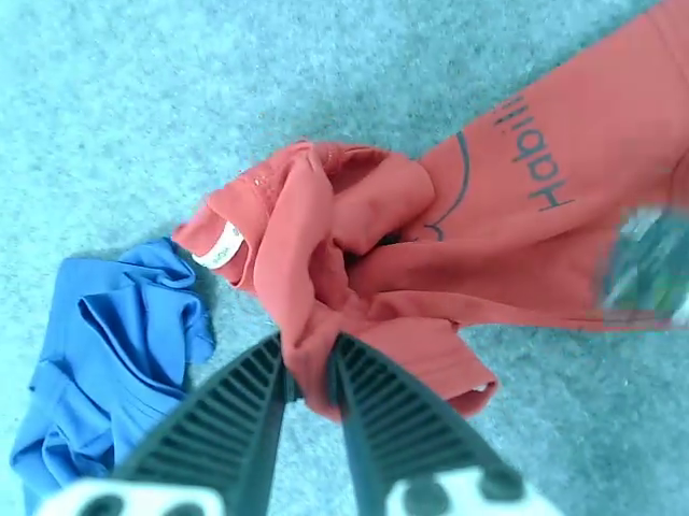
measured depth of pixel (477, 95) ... 0.280m
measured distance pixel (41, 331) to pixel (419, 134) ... 0.307m
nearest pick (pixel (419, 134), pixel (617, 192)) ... pixel (617, 192)
